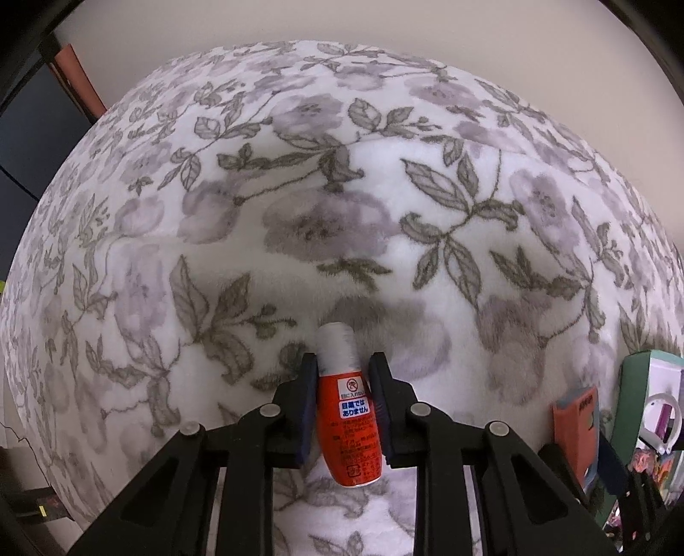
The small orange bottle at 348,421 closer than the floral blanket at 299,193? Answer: Yep
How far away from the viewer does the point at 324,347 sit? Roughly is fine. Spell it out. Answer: Twelve centimetres
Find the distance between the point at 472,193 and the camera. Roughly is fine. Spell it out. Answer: Fifteen centimetres
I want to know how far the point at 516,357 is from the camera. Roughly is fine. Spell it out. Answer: Twelve centimetres
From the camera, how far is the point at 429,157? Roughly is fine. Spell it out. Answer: Sixteen centimetres
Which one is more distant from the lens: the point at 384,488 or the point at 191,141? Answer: The point at 191,141
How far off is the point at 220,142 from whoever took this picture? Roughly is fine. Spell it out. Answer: Eighteen centimetres
